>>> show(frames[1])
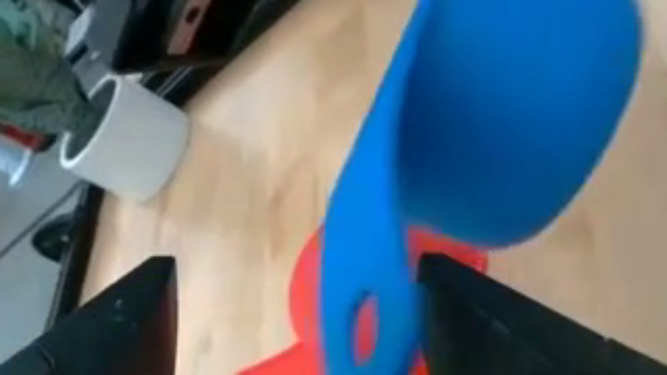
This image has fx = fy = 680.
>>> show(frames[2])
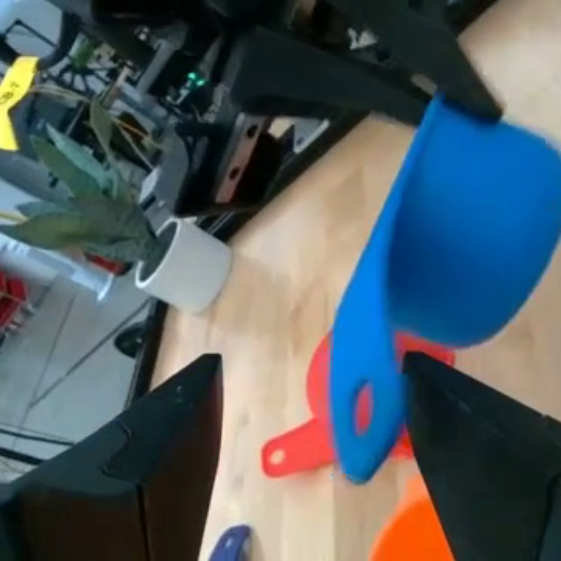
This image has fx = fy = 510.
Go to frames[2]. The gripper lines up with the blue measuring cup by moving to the right.
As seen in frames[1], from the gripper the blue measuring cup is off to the right.
